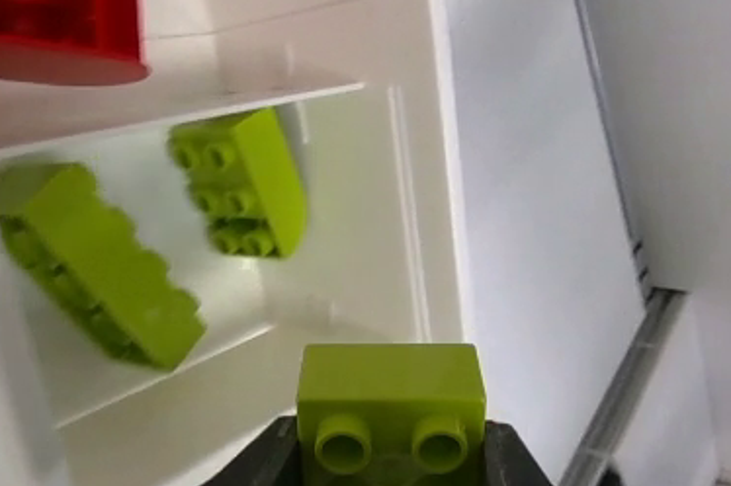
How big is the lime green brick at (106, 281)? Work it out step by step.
True size ≈ 6.9 cm
Opposite edges: (13, 167), (176, 366)
Apparent size = √((176 - 13)² + (366 - 167)²) = 257 px
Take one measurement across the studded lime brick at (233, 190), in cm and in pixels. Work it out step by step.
True size ≈ 3.6 cm
Opposite edges: (197, 203), (295, 170)
Apparent size = √((295 - 197)² + (203 - 170)²) = 103 px
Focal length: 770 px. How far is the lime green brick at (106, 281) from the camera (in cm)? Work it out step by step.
Distance = focal length × true size / apparent size = 770 × 6.9 / 257 = 20.7 cm
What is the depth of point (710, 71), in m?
0.524
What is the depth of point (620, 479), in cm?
61.1
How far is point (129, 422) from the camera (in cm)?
23.2
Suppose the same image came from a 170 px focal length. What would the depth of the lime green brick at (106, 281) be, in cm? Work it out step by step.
Distance = focal length × true size / apparent size = 170 × 6.9 / 257 = 4.6 cm
